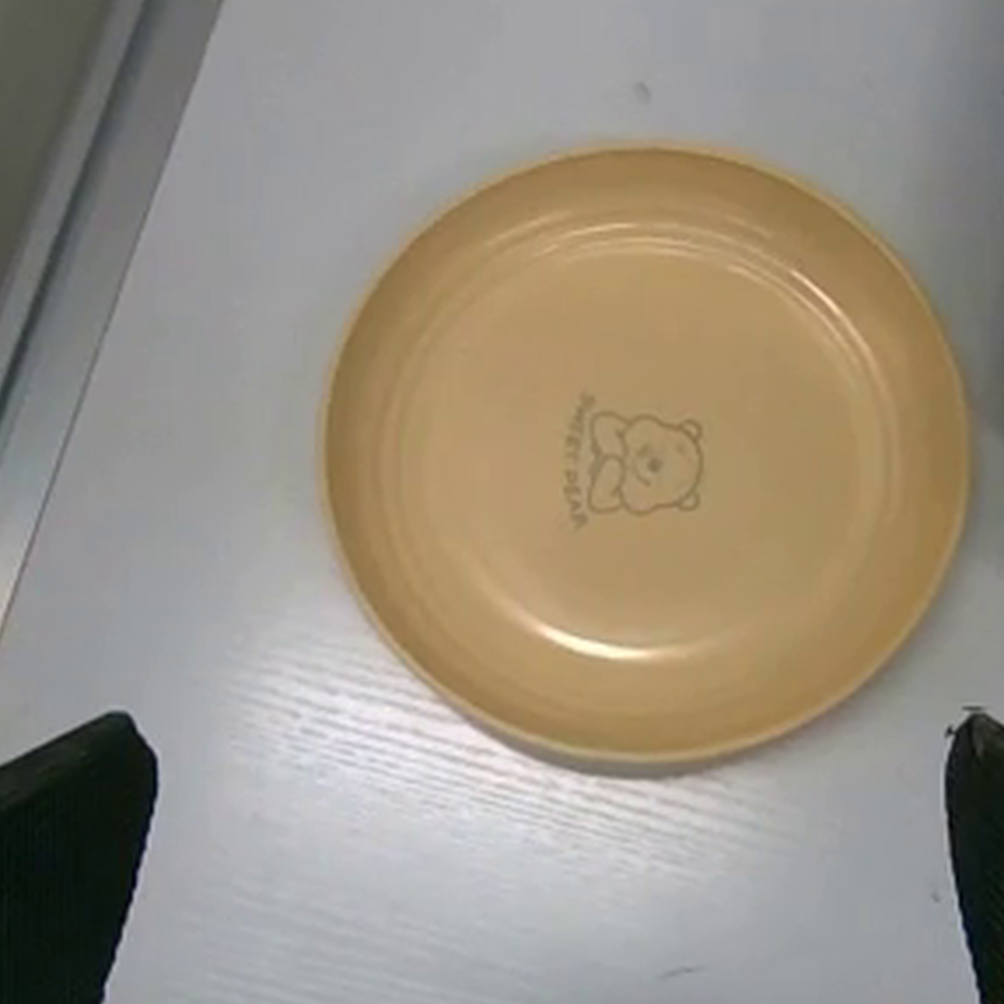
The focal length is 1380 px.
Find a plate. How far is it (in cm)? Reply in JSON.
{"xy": [645, 425], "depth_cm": 43.7}
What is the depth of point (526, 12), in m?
0.475
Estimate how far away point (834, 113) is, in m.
0.465
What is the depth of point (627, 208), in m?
0.447
